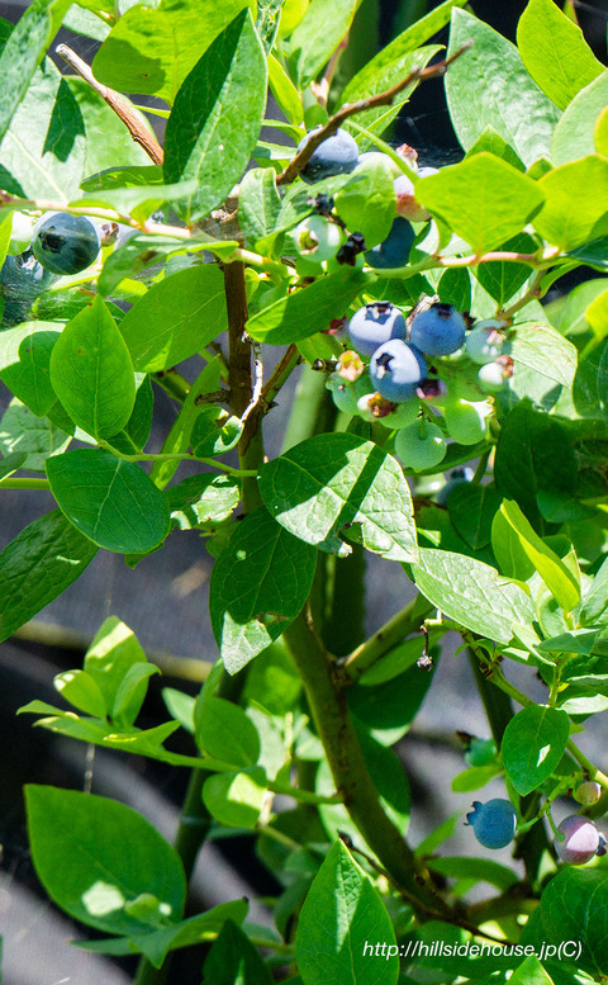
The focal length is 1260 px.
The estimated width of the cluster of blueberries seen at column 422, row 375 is 0.039 m.
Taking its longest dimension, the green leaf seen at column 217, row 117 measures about 0.048 m.
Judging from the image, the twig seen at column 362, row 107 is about 0.051 m long.
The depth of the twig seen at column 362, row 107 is 0.257 m.
